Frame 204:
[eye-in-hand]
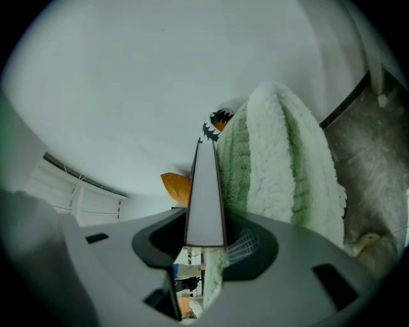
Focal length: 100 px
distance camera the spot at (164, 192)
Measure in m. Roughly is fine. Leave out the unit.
1.72
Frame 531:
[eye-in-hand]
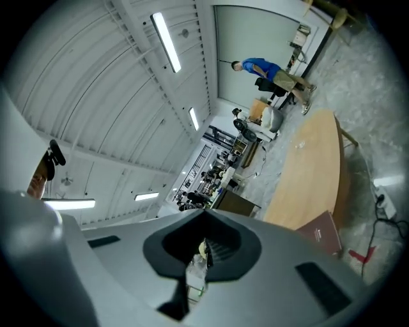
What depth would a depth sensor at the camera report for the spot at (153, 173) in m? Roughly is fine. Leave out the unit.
2.67
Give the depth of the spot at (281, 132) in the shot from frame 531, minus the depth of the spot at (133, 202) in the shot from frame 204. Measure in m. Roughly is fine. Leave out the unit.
-0.73
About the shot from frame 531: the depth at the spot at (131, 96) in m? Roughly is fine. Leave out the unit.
1.17
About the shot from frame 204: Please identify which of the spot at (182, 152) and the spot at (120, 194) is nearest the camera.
spot at (182, 152)
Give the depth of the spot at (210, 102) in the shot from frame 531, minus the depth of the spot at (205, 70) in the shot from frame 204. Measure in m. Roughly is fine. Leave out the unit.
3.62
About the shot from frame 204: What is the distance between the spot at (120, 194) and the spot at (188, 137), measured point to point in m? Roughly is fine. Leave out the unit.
3.18
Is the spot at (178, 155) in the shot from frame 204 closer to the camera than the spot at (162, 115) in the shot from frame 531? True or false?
true
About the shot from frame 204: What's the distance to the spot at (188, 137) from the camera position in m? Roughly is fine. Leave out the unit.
0.40
